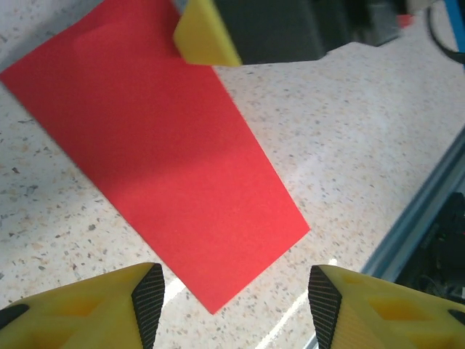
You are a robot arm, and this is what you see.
How long is a straight line from the fingertips to the red paper seen at (149, 123)?
=> 4.9 inches
